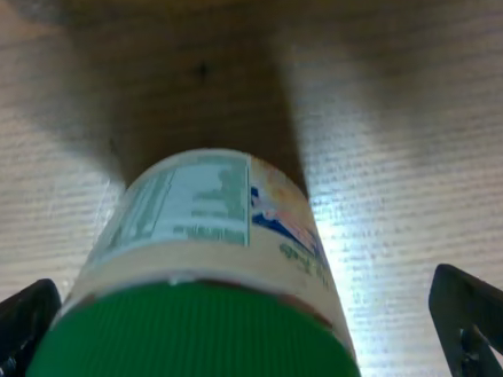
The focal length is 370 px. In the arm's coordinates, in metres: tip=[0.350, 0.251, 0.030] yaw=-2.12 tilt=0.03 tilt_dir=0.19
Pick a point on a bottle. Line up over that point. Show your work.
Bottle: at (207, 252)
Spot straight below the gripper: (240, 222)
Offset right in the picture ≈ -0.006 m
Offset up in the picture ≈ 0.027 m (measured parallel to the ground, though from here the point appears below the landing spot)
Picture right, in the arm's axes = (cos(yaw), sin(yaw)) = (cos(-2.12), sin(-2.12)) = (-0.522, -0.853)
Picture up, in the arm's axes = (-sin(yaw), cos(yaw)) = (0.853, -0.522)
Move = offset right × picture right + offset up × picture up = -0.006 × (-0.522, -0.853) + 0.027 × (0.853, -0.522) = (0.026, -0.009) m
New position = tip + move = (0.350, 0.251) + (0.026, -0.009) = (0.376, 0.242) m
Distance to move = √(0.026² + (-0.009)²) = 0.028 m
Lined up to begin with (within 0.02 m)? 0.028 ≥ 0.02, so no
